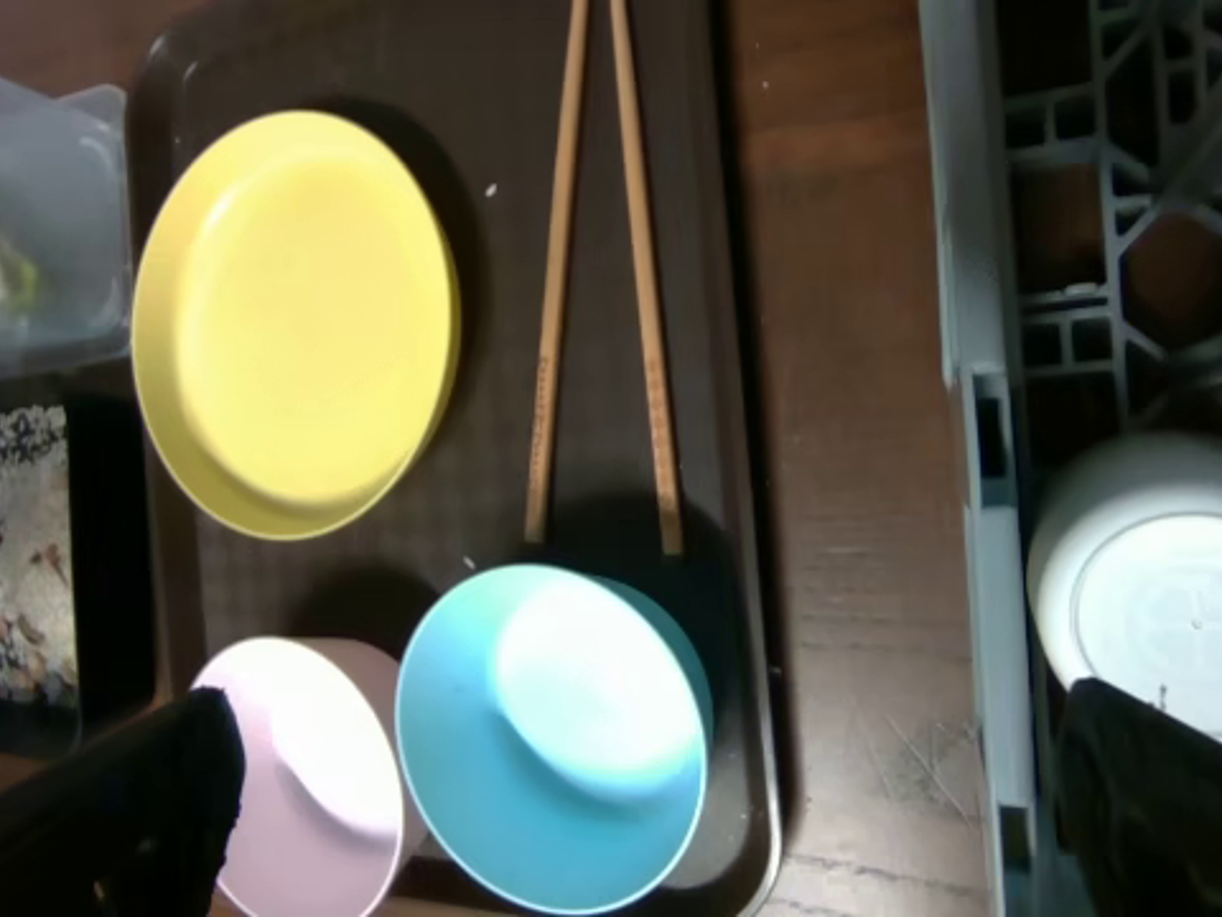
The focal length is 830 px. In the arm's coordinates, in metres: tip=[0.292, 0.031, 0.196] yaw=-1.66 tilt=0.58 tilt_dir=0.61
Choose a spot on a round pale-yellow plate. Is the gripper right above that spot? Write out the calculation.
Round pale-yellow plate: at (296, 289)
Where the gripper would land: (863, 560)
Gap right in the picture ≈ -0.250 m
Gap up in the picture ≈ 0.110 m
Picture right, in the arm's axes = (cos(yaw), sin(yaw)) = (cos(-1.66), sin(-1.66)) = (-0.089, -0.996)
Picture up, in the arm's axes = (-sin(yaw), cos(yaw)) = (0.996, -0.089)
Move = gap right × picture right + gap up × picture up = -0.250 × (-0.089, -0.996) + 0.110 × (0.996, -0.089) = (0.132, 0.239) m
New position = tip + move = (0.292, 0.031) + (0.132, 0.239) = (0.424, 0.270) m
Length of the move = √(0.132² + 0.239²) = 0.273 m
Lined up (within 0.02 m)? 0.273 ≥ 0.02, so no
